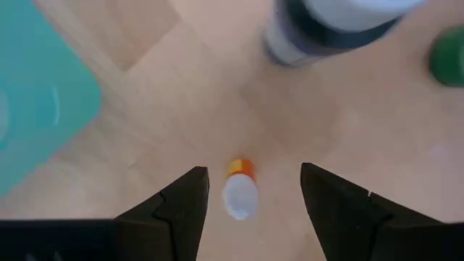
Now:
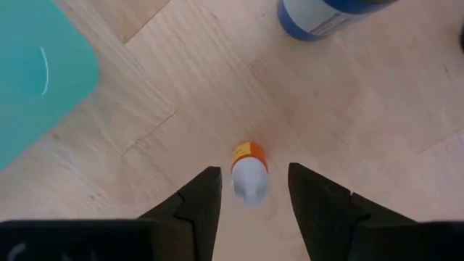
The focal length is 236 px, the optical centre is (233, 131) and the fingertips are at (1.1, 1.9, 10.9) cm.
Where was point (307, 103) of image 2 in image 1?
[291, 123]
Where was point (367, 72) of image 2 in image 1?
[345, 97]
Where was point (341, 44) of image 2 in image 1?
[321, 73]
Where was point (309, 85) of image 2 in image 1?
[292, 108]
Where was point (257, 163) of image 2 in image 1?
[247, 180]
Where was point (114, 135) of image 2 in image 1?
[116, 155]
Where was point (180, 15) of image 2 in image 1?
[175, 47]
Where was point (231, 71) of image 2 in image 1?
[221, 96]
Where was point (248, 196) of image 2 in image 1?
[239, 211]
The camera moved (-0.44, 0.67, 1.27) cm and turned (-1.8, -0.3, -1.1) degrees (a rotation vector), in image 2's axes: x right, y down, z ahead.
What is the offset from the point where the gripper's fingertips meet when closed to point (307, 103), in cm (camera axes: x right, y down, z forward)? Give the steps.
Same point in image 1: (291, 123)
Lens distortion: small
Corrected for the turn = (291, 123) rotated by (1.8, 0.3, 1.1) degrees = (293, 117)
Disparity in x = 293 - 307 = -14 px
Pixels from centre = 293 - 233 = 60 px
Depth = (focal length · move right - pixels from centre · move ahead) / disparity = (236 · (-0.44) - 60 · 1.27) / (-14) = (-103.84 - 76.2) / (-14) = -180.04 / (-14) = 12.9 cm
Right of the camera = (x - centre x) · depth / focal length = (307 - 233) · 12.9 / 236 = 4.0 cm
Down from the camera = (y - centre y) · depth / focal length = (103 - 131) · 12.9 / 236 = -1.5 cm
Offset = (right, down, depth) - fingertips = (4.0, -1.5, 12.9) - (1.1, 1.9, 10.9) = (2.9, -3.4, 2.0) cm
Between the fingers? no
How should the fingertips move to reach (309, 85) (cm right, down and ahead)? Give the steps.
Same point in image 1: (292, 108)
Lens distortion: small
Corrected for the turn = (292, 108) rotated by (1.8, 0.3, 1.1) degrees = (294, 102)
Disparity in y = 102 - 85 = 17 px
Pixels from centre = 102 - 131 = -29 px
Depth = (focal length · move down - pixels from centre · move ahead) / disparity = (236 · 0.67 - (-29) · 1.27) / 17 = (158.12 - (-36.83)) / 17 = 194.95 / 17 = 11.5 cm
Right of the camera = (x - centre x) · depth / focal length = (309 - 233) · 11.5 / 236 = 3.7 cm
Down from the camera = (y - centre y) · depth / focal length = (85 - 131) · 11.5 / 236 = -2.2 cm
Offset = (right, down, depth) - fingertips = (3.7, -2.2, 11.5) - (1.1, 1.9, 10.9) = (2.6, -4.1, 0.6) cm
Between the fingers? no
